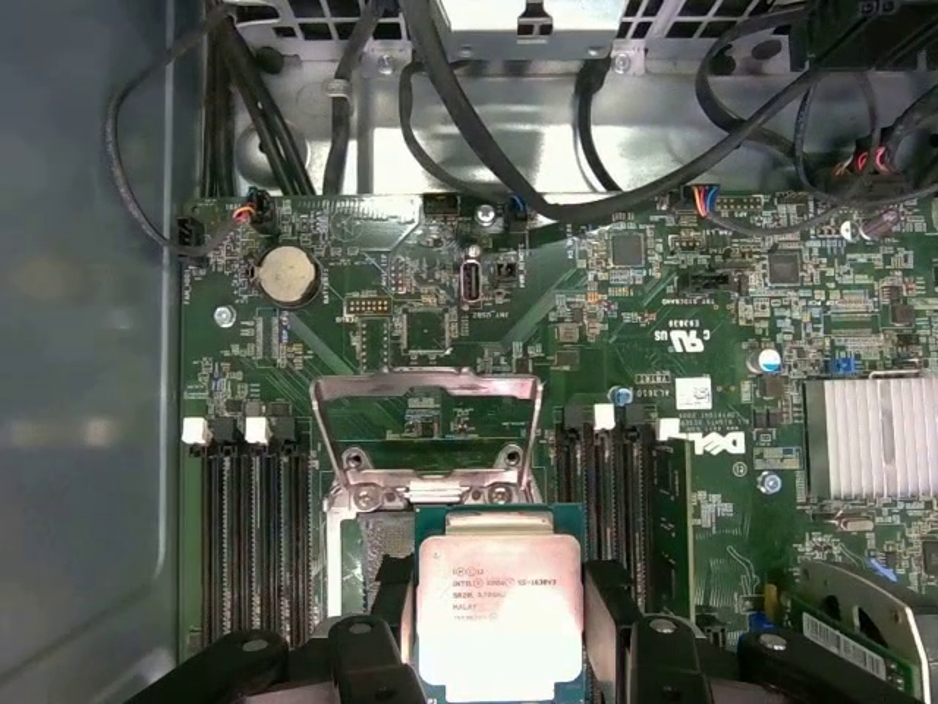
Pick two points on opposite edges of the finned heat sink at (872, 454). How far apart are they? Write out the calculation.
Real size ≈ 4.2 cm
Edge pixels: (871, 378), (874, 497)
Size in the image = √((874 − 871)² + (497 − 378)²) = 119 px
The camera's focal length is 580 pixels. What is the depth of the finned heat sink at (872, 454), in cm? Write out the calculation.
Depth = focal length × real size ÷ size in the image = 580 × 4.2 ÷ 119 = 20.5 cm
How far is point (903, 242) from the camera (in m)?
0.217
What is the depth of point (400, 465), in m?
0.209
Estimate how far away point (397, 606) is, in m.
0.121
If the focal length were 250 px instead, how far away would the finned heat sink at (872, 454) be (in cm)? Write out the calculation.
Depth = focal length × real size ÷ size in the image = 250 × 4.2 ÷ 119 = 8.8 cm
